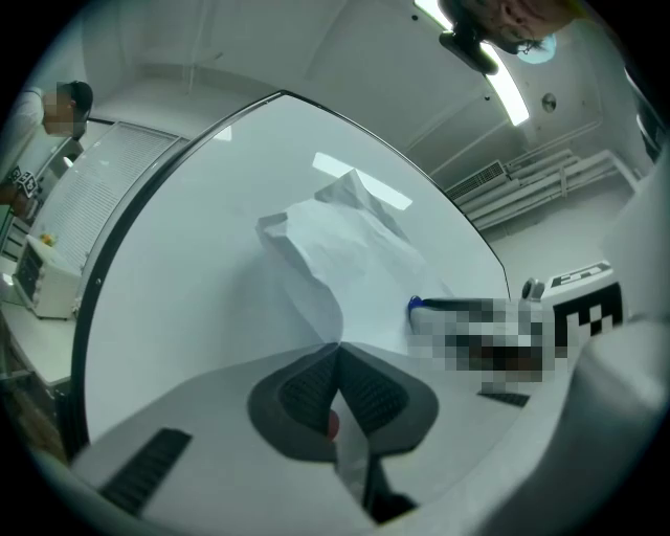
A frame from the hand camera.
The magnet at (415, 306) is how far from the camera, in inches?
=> 6.7in.
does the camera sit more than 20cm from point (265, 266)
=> No.
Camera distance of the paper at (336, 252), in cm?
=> 15.4cm.
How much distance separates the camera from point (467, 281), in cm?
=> 28.5cm.
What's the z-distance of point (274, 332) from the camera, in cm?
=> 10.8cm.
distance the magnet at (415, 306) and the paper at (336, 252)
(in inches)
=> 4.4in.
